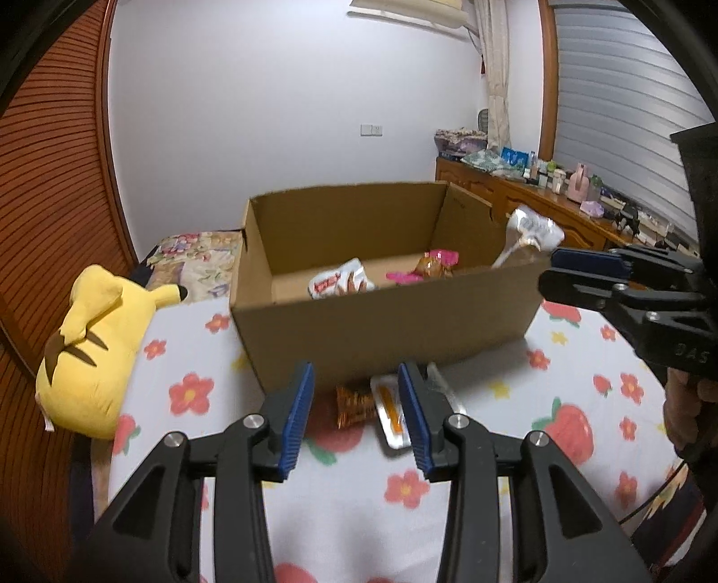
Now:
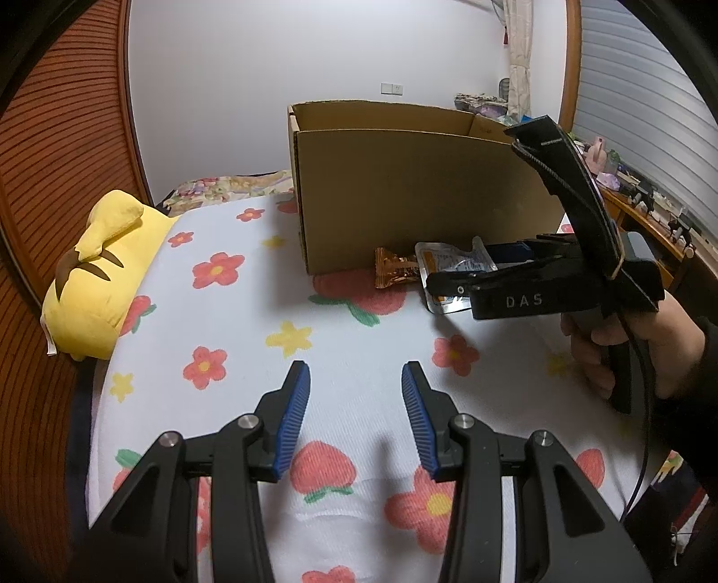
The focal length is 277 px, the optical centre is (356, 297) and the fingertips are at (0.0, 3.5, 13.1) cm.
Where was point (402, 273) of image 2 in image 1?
[360, 411]
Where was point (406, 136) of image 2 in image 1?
[358, 298]
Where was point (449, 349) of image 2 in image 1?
[401, 484]
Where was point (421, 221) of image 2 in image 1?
[380, 349]
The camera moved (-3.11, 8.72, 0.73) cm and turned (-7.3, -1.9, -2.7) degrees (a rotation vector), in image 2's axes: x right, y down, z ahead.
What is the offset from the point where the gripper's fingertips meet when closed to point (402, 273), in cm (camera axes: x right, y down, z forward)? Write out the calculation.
In image 1: (360, 411)
Lens distortion: too large to triangulate
Estimated depth ~ 22.1 cm
Right of the camera = (x - centre x) * depth / focal length = (402 - 356) * 22.1 / 277 = 3.7 cm
Down from the camera = (y - centre y) * depth / focal length = (273 - 297) * 22.1 / 277 = -1.9 cm
From the fingertips = (right, down, depth) - fingertips = (3.7, -1.9, 22.1) - (0.0, 3.5, 13.1) = (3.7, -5.4, 9.0) cm
Would the fingertips close on that exact spot? no
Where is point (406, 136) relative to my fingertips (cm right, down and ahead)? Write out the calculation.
In image 1: (358, 298)
Lens distortion: too large to triangulate
Estimated depth ~ 16.1 cm
Right of the camera ~ 3.4 cm
Down from the camera ~ -10.9 cm
From the fingertips = (right, down, depth) - fingertips = (3.4, -10.9, 16.1) - (0.0, 3.5, 13.1) = (3.4, -14.4, 3.0) cm
Would the fingertips close on that exact spot? no
